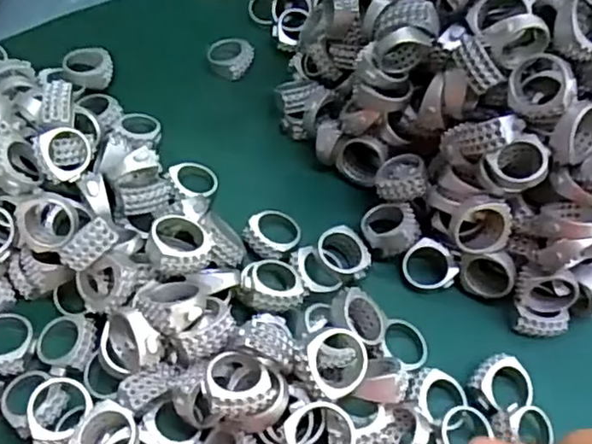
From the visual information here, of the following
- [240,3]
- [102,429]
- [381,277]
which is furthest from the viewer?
[240,3]

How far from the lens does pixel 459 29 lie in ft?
0.874

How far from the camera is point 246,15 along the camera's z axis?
0.354 meters

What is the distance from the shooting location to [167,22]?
35.0 centimetres

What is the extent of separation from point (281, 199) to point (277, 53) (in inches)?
3.66

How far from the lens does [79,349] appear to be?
237 mm

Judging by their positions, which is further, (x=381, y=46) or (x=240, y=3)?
(x=240, y=3)

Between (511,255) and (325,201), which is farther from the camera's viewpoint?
(325,201)

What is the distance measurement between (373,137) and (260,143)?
0.057m

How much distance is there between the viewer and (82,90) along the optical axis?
30.5 centimetres

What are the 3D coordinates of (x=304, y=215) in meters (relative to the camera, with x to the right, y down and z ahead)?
(0.004, -0.003, 0.290)

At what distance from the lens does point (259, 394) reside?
21.4 cm

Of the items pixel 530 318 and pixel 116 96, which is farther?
pixel 116 96

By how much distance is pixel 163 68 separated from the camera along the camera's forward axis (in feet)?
1.080

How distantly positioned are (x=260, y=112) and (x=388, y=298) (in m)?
0.115

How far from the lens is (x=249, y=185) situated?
296 mm

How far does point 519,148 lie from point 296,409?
136 millimetres

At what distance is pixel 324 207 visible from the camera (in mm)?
295

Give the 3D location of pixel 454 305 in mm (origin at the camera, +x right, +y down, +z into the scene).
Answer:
(70, 37, 284)

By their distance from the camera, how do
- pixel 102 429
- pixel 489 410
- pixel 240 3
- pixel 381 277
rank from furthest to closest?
pixel 240 3 > pixel 381 277 > pixel 489 410 > pixel 102 429

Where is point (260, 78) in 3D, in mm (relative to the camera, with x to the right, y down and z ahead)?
(-19, -76, 334)

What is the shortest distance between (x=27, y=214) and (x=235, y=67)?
0.135m

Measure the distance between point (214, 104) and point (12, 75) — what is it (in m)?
0.097
